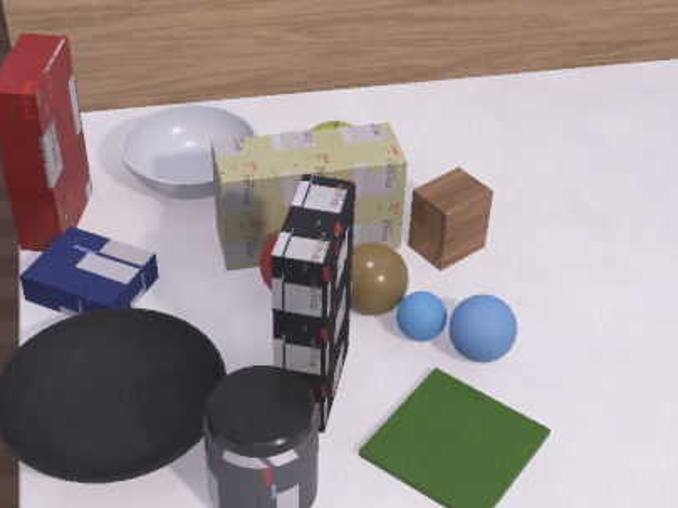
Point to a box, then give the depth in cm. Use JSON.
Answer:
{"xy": [88, 274], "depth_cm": 91.2}

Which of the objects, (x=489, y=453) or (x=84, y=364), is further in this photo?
(x=84, y=364)

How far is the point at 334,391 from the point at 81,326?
21.1 cm

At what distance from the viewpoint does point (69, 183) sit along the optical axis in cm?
97.0

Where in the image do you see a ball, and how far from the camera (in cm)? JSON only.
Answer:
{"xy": [376, 279], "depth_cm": 88.2}

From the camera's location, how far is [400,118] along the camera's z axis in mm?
1156

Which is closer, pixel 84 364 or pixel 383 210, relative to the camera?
pixel 84 364

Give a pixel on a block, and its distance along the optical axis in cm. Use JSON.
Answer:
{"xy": [448, 218], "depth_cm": 93.2}

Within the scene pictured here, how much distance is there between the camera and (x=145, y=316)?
34.30 inches

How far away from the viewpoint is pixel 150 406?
0.838 meters

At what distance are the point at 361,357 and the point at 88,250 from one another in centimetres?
25.7

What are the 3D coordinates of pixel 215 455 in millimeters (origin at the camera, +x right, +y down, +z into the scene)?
(-82, 134, 713)

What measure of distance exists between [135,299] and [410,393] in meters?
0.253

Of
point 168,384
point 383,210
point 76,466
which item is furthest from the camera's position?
point 383,210

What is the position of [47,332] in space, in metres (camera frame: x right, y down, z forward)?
(-0.230, 0.062, 0.852)

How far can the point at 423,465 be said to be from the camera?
796 mm

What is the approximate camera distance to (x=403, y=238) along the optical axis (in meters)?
1.004

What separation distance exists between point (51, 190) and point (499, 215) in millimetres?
418

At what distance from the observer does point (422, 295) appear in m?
0.884

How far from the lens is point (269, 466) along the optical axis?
27.68 inches
